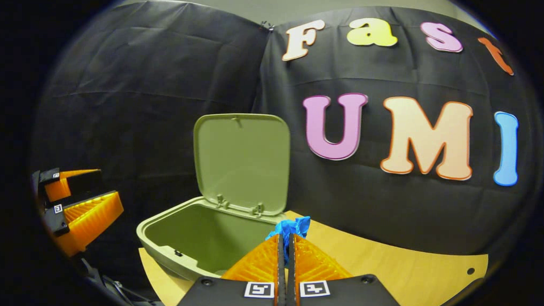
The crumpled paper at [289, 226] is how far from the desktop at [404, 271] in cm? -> 61.0 cm
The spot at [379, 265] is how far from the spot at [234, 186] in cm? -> 58.6 cm
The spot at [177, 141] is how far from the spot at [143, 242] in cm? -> 85.2 cm
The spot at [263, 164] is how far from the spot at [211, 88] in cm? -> 89.1 cm
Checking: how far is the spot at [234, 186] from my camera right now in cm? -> 35.5 cm
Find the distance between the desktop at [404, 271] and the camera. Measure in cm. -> 33.7 cm
